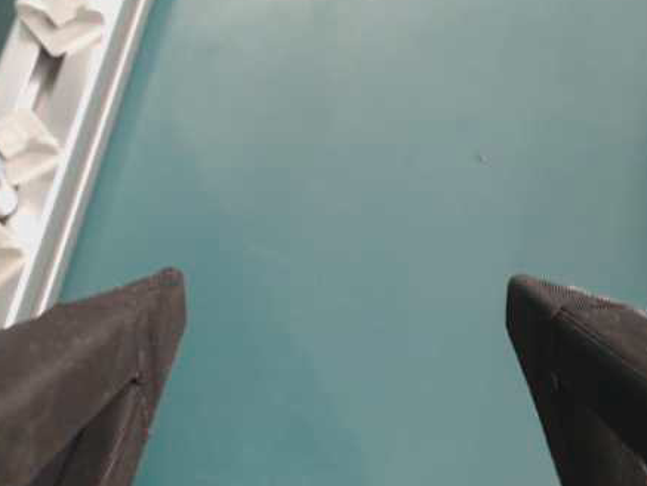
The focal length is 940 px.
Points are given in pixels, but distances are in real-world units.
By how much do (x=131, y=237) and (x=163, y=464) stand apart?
0.233ft

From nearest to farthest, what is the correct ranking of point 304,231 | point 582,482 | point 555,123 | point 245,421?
point 582,482, point 245,421, point 304,231, point 555,123

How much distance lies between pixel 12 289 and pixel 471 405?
0.430 feet

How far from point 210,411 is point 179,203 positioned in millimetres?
68

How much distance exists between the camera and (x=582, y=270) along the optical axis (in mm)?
291

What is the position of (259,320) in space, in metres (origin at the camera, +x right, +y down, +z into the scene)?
(-0.019, 0.023, 0.280)

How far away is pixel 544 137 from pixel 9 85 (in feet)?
0.55

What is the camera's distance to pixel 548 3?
337 mm

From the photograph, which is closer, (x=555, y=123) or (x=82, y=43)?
(x=82, y=43)

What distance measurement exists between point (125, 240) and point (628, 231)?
0.16 m

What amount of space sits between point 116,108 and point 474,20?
0.13 m

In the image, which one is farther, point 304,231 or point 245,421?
point 304,231

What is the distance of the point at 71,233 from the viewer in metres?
0.28

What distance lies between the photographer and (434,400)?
271 mm

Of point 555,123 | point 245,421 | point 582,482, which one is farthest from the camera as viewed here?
point 555,123

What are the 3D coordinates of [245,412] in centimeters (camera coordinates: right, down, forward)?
(-2.2, 4.8, 26.7)

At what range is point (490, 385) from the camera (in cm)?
27.4

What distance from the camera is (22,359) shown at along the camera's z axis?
11.1 cm

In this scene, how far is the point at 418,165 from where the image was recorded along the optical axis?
1.003 feet

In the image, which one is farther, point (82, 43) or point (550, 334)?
point (82, 43)

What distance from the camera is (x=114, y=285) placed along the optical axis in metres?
0.28

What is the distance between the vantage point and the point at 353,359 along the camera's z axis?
27.6 cm

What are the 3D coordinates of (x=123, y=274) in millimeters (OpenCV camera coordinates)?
(-60, 10, 284)
